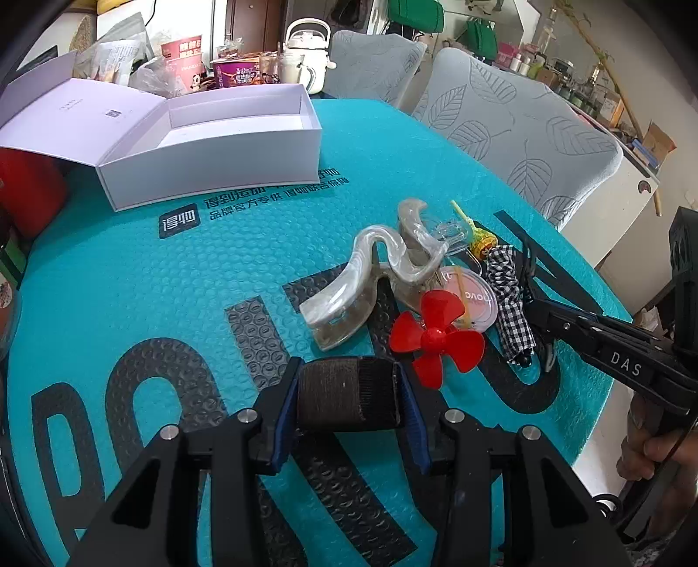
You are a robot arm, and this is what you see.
the dark brown roll seen at 347,395 → the tabletop seen at 131,279 length (m):
0.179
point 117,272 → point 177,322 length (m):
0.084
point 555,195 → point 213,299 length (m):
0.523
point 442,387 → point 540,216 length (m):
0.284
camera range to the dark brown roll seen at 347,395 (m):
0.086
